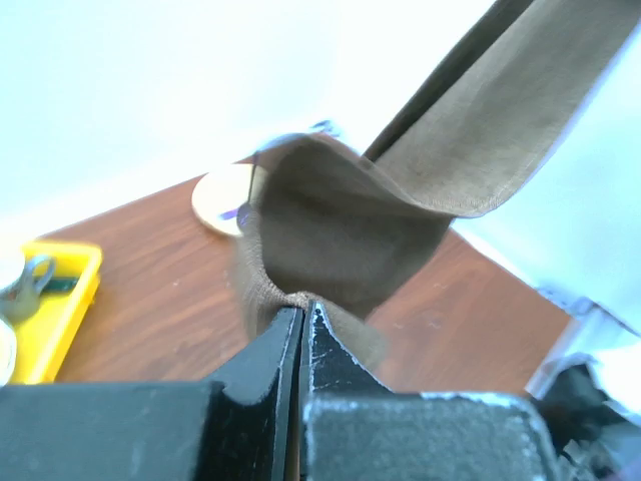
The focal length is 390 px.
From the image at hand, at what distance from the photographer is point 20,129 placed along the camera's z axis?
0.567 metres

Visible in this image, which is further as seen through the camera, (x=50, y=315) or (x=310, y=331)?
(x=50, y=315)

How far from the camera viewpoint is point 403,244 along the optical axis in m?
0.216

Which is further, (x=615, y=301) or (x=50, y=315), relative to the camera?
(x=615, y=301)

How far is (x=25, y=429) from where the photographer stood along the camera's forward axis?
1.22 inches

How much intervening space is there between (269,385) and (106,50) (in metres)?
0.684

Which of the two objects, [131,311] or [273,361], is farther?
[131,311]

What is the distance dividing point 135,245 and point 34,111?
0.243 m

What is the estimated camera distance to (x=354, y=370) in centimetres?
8.2

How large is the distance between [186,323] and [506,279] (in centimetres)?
58.8

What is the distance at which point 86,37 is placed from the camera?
1.821 ft

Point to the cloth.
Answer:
(351,225)

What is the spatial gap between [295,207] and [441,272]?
0.595 metres

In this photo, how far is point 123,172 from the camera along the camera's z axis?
0.726m

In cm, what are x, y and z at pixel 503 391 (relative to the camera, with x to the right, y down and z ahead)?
(27.1, 22.7, 59.5)

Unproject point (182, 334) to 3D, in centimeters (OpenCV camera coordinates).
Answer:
(-21.4, 13.4, 57.6)

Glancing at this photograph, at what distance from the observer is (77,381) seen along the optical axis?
20.03 inches

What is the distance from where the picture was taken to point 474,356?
63.0 cm
